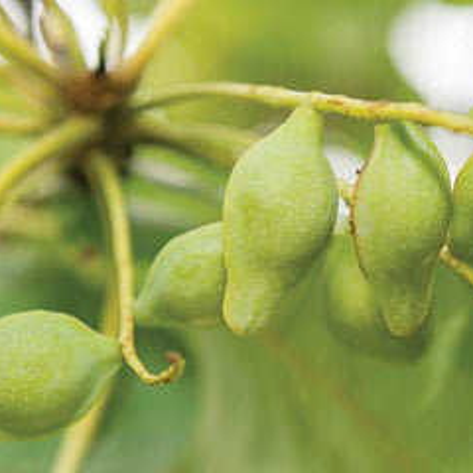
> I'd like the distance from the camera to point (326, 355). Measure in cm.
18.9 centimeters
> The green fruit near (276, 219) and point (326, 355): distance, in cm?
5.4 centimeters
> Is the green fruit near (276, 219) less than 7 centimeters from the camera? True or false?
false
